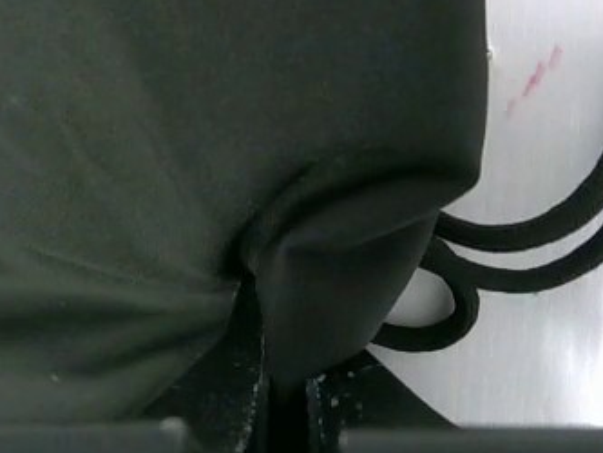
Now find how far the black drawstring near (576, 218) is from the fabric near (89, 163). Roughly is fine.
about 9 cm
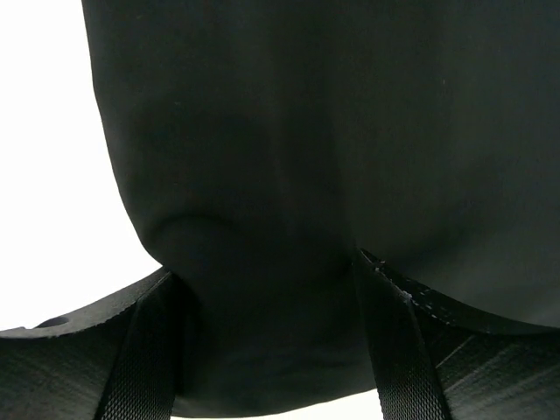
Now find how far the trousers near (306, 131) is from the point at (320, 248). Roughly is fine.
about 5 cm
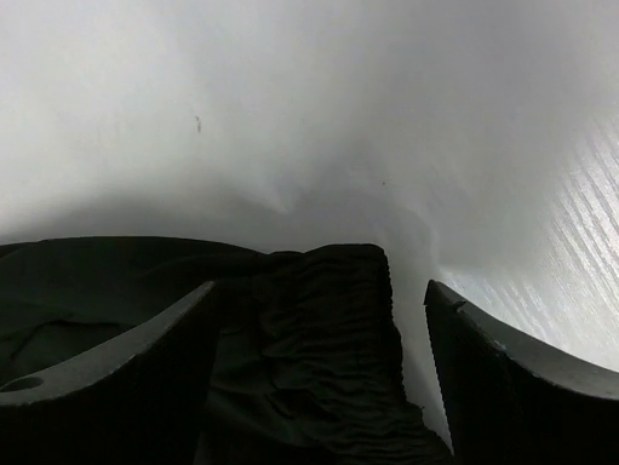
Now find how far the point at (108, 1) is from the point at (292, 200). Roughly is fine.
about 10 cm
